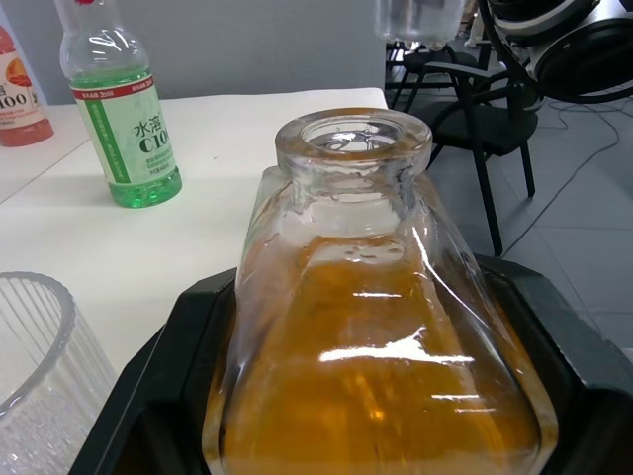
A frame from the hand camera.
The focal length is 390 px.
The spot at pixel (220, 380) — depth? 63 mm
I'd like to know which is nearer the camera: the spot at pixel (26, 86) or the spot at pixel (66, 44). The spot at pixel (66, 44)
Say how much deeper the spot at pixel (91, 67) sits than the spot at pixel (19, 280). 161 mm
